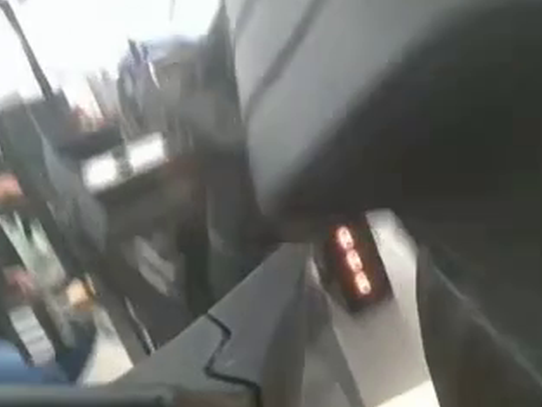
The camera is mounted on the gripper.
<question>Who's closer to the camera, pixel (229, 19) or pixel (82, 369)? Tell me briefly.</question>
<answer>Pixel (229, 19) is nearer the lens.</answer>
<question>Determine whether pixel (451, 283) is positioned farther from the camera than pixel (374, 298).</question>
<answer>no</answer>
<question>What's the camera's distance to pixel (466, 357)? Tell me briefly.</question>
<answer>8.0cm or so.</answer>
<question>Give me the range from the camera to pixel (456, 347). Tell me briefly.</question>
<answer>Roughly 8.4cm.</answer>
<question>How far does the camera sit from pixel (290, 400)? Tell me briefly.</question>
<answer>Maybe 8.5cm.</answer>
